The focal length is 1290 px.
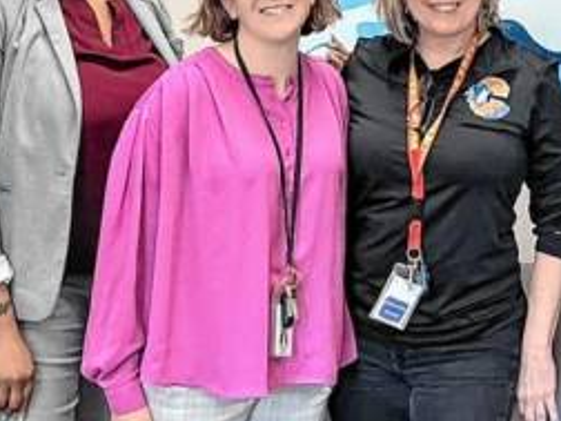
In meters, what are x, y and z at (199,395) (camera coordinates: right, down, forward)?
(-0.13, 0.30, 2.11)

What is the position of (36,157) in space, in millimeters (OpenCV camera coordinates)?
(-417, -91, 2256)

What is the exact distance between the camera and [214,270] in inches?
82.1

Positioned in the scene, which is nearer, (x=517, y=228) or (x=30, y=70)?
(x=30, y=70)

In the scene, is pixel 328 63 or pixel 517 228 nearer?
pixel 328 63

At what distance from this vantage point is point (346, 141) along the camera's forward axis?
219 cm

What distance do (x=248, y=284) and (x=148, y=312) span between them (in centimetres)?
17

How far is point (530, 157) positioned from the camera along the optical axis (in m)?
2.20

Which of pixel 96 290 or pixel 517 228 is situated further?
pixel 517 228

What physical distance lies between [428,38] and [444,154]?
0.73ft

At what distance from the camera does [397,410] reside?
7.22ft

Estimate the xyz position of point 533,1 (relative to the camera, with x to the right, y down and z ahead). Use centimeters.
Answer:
(57, -47, 289)

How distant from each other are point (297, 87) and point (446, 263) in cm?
39

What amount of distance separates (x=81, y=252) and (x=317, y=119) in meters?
0.50

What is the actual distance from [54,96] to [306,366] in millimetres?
636

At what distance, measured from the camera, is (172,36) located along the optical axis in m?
2.59

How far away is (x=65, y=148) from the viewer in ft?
7.42

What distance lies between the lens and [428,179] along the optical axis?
2141 mm

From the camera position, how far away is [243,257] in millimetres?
2076

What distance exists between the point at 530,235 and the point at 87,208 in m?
1.11

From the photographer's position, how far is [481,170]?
7.00 feet
